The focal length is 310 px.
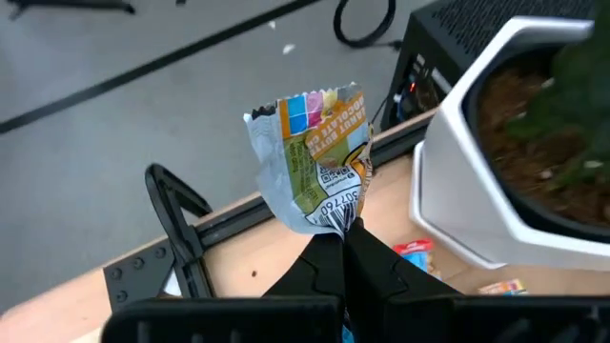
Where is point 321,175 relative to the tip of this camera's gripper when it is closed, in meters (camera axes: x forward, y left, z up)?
(-0.013, 0.006, 0.019)

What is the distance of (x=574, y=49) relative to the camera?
0.122 meters

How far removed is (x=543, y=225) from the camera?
0.480ft

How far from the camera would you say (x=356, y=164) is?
0.099 m

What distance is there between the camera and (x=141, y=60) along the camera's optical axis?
1481mm

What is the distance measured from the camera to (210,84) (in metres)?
1.391

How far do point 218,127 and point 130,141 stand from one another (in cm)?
39.6

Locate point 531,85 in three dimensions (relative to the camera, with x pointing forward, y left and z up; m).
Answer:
(0.180, -0.132, 0.053)

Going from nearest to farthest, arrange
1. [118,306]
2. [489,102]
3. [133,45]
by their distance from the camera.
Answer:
[489,102], [118,306], [133,45]

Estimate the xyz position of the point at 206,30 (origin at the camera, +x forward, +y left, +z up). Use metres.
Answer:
(1.509, 0.499, 0.708)

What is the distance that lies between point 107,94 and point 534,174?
5.537ft

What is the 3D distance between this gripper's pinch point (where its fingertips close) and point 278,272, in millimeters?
177

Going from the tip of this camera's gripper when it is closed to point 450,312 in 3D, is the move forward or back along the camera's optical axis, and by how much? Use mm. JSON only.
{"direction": "back", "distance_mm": 72}

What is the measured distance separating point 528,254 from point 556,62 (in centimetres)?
9.1

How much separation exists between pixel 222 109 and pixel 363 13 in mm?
760

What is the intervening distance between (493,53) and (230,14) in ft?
5.341

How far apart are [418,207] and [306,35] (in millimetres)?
1363

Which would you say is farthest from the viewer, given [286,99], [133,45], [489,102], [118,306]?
[133,45]

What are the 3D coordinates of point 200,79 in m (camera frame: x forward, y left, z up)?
(1.407, 0.490, 0.436)

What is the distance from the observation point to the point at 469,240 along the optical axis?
0.220 m

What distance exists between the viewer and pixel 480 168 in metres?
0.148

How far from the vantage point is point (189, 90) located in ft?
4.566

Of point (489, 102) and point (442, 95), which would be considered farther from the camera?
point (442, 95)

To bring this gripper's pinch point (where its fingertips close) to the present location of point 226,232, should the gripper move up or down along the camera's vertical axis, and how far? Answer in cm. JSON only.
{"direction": "down", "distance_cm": 3.1}

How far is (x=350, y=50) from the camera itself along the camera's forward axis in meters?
1.378

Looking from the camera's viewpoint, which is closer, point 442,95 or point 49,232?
point 442,95

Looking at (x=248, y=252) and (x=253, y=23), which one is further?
(x=253, y=23)
